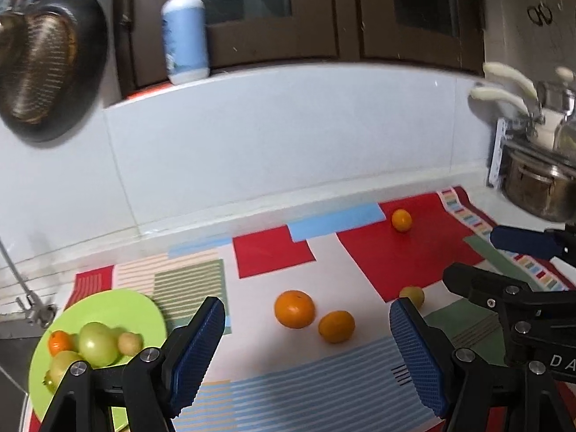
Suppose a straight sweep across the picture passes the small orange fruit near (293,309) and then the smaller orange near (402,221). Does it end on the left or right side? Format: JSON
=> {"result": "right"}
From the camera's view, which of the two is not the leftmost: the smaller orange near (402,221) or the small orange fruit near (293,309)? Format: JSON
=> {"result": "the smaller orange"}
